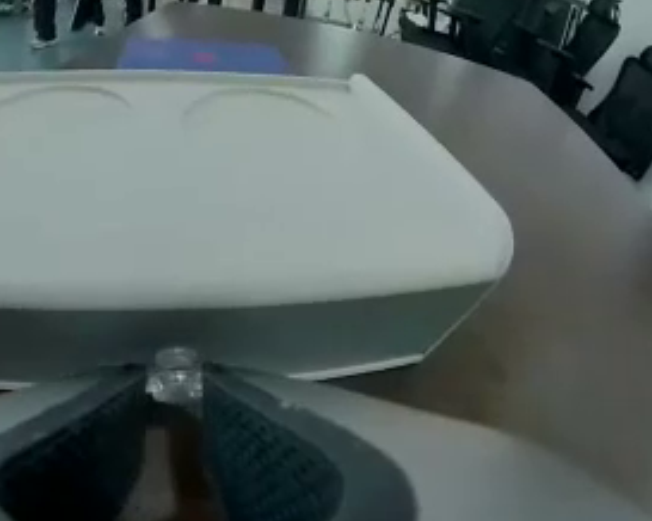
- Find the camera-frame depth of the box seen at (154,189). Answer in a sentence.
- Seen from the camera, the box seen at (154,189) lies at a depth of 110 mm.
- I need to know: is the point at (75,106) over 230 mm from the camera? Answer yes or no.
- No.
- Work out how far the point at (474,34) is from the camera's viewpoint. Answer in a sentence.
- The distance between the lens and the point at (474,34) is 2367 mm.
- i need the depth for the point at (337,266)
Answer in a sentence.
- The z-distance from the camera to the point at (337,266) is 116 mm.
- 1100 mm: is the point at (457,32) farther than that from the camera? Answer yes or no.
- Yes.
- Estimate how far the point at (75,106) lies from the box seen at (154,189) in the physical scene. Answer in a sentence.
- A string stretched from the box seen at (154,189) to the point at (75,106) would measure 74 mm.
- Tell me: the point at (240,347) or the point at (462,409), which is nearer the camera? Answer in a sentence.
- For the point at (240,347) versus the point at (462,409), closer to the camera is the point at (240,347).
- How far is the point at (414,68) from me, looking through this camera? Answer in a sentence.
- The camera's distance to the point at (414,68) comes out to 567 mm.
